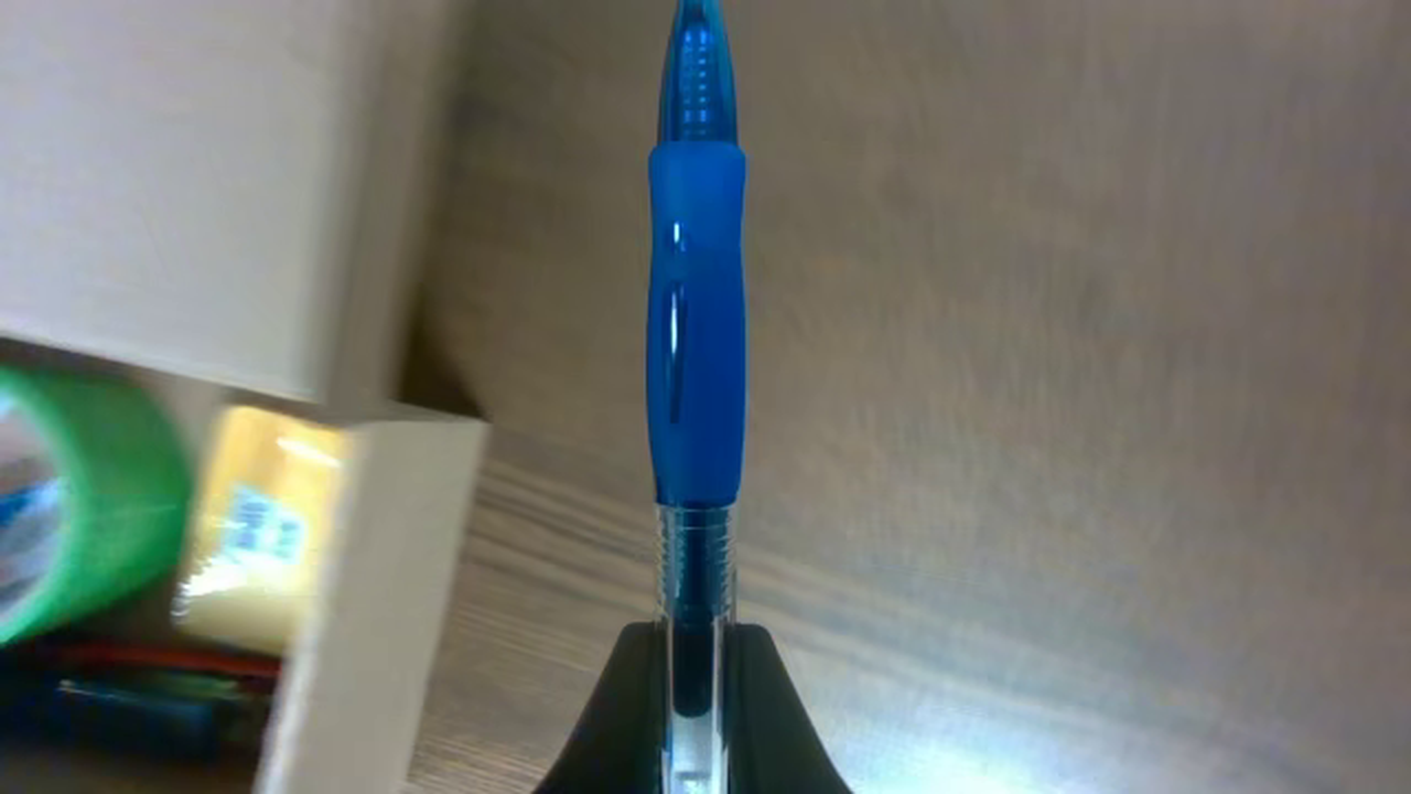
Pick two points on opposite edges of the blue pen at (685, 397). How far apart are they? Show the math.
True size ≈ 1.1 cm
Edges: (649, 397), (744, 397)
Size in pixels = 744 - 649 = 95 px
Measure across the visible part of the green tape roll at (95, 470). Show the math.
True size ≈ 7.4 cm
Edges: (95, 378), (95, 609)
Size in pixels = 609 - 378 = 231 px
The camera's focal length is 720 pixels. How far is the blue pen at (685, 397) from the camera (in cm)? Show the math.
Depth = focal length * true size / size in pixels = 720 * 1.1 / 95 = 8.3 cm
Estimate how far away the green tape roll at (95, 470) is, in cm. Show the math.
Depth = focal length * true size / size in pixels = 720 * 7.4 / 231 = 23.1 cm
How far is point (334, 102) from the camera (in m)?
0.151
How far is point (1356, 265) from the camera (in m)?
0.268
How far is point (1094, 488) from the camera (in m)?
0.263
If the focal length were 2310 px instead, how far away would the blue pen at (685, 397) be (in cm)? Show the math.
Depth = focal length * true size / size in pixels = 2310 * 1.1 / 95 = 26.7 cm
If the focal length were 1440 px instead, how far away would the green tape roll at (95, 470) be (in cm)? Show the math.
Depth = focal length * true size / size in pixels = 1440 * 7.4 / 231 = 46.1 cm
